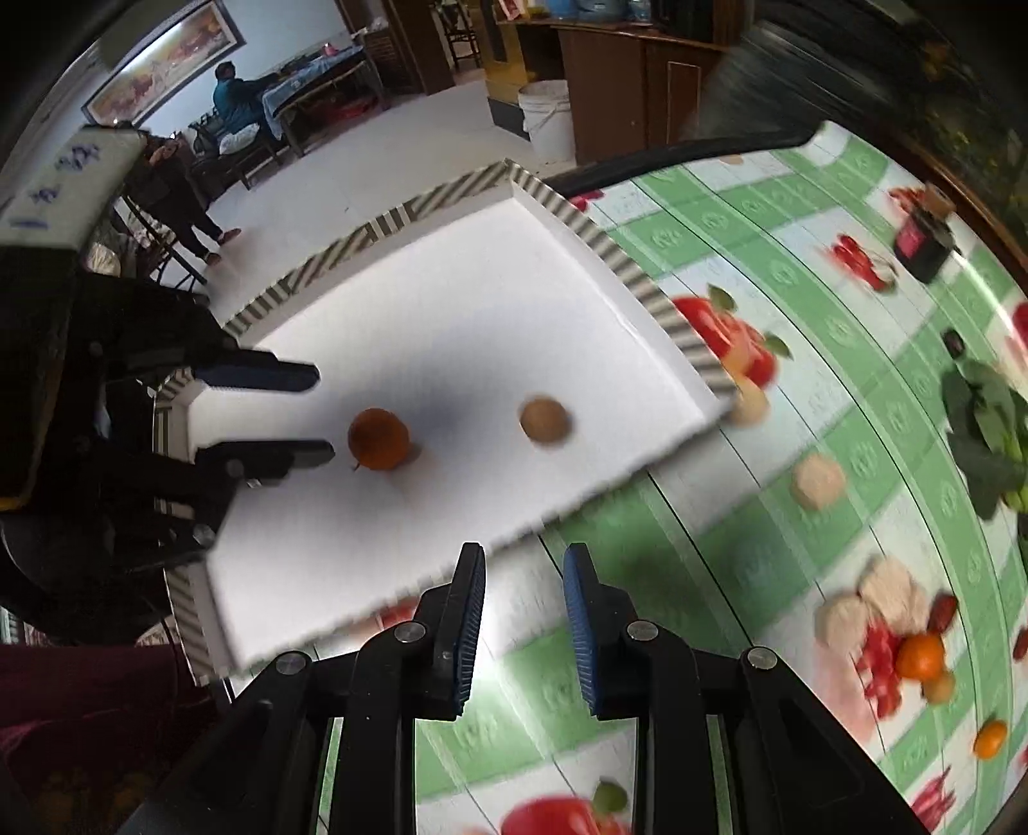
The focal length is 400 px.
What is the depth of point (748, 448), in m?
0.180
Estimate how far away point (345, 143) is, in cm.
210.8
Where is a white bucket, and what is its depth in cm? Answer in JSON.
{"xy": [550, 119], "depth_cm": 123.1}
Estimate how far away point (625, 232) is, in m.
0.243
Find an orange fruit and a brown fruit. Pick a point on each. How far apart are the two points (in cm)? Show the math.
Orange fruit: pixel (378, 439), depth ≈ 18.1 cm
Brown fruit: pixel (545, 420), depth ≈ 18.1 cm
Gap across the image ≈ 7.9 cm
Depth gap = 18.1 − 18.1 = 0.0 cm
Total distance = √(gap across the image² + depth gap²) = √(7.9² + 0.0²) = 7.9 cm
